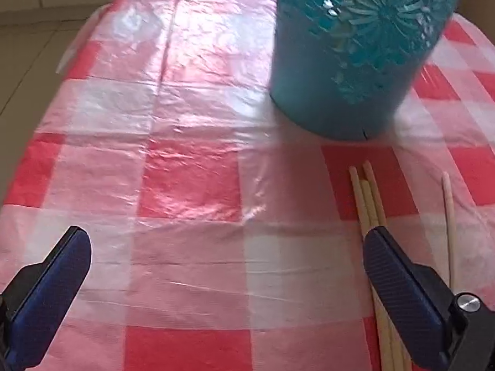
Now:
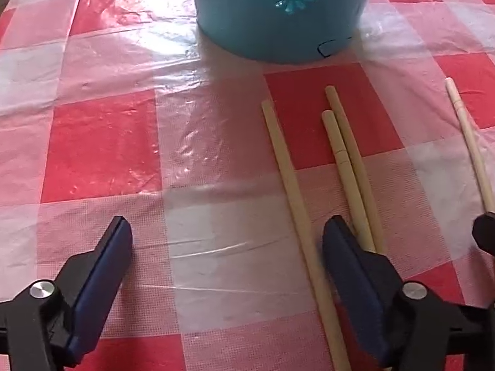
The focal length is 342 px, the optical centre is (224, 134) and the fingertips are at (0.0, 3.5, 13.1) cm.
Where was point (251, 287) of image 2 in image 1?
[306, 299]
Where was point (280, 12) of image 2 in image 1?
[344, 101]
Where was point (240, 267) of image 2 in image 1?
[299, 284]
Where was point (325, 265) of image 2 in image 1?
[366, 285]
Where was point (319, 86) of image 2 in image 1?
[360, 160]
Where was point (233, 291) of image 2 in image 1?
[293, 301]
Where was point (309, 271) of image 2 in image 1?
[349, 293]
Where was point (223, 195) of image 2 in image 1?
[288, 231]
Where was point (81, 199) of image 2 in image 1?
[175, 218]
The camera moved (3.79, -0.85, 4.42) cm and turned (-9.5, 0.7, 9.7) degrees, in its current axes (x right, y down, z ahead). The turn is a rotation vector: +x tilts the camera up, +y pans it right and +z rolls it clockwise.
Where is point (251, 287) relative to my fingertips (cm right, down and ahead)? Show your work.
In image 1: (306, 299)
Lens distortion: too large to triangulate
Depth ≈ 11.3 cm
Right of the camera ≈ 1.0 cm
Down from the camera ≈ 5.5 cm
Offset = (right, down, depth) − fingertips = (1.0, 5.5, 11.3) − (0.0, 3.5, 13.1) = (1.0, 2.0, -1.8) cm
Between the fingers? maybe
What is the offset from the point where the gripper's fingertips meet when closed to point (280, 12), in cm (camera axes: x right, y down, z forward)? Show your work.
In image 1: (344, 101)
Lens distortion: too large to triangulate
Depth ≈ 14.7 cm
Right of the camera ≈ 2.5 cm
Down from the camera ≈ -5.5 cm
Offset = (right, down, depth) − fingertips = (2.5, -5.5, 14.7) − (0.0, 3.5, 13.1) = (2.5, -9.0, 1.6) cm
Between the fingers? no
